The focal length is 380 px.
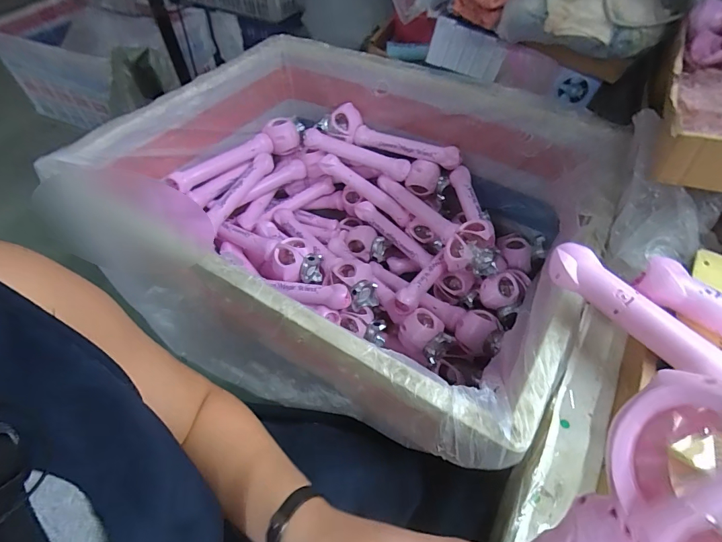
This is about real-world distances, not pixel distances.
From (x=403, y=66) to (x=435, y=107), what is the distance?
0.111 metres

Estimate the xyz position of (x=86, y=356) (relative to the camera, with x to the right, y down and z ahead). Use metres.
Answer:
(-0.137, 0.042, 0.190)

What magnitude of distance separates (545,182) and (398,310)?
0.398 metres

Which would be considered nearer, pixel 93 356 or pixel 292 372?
pixel 93 356

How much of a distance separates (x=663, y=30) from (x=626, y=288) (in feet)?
1.576

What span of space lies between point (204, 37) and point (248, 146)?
45.16 inches

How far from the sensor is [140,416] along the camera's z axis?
0.663 ft

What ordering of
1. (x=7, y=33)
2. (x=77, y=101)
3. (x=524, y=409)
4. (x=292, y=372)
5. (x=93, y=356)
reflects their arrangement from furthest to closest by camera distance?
(x=77, y=101)
(x=7, y=33)
(x=292, y=372)
(x=524, y=409)
(x=93, y=356)

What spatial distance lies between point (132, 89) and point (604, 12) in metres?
1.233

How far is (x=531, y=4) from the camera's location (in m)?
0.617

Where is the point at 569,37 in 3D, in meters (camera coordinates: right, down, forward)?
(0.344, -0.384, 0.627)

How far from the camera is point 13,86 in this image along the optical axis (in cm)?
179.4

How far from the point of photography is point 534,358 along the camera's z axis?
1.362 ft

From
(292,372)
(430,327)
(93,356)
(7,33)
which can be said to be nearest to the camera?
(93,356)

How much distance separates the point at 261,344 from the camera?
23.10 inches

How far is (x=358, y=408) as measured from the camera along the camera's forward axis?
0.525m

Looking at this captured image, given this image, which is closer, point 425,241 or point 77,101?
point 425,241

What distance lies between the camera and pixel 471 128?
0.796m

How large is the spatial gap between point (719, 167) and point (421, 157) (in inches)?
22.52

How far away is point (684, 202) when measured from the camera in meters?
0.428

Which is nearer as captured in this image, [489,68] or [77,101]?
[489,68]

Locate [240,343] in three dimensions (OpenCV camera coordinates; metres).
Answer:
(-0.192, 0.116, 0.606)

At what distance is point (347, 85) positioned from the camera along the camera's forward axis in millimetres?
902
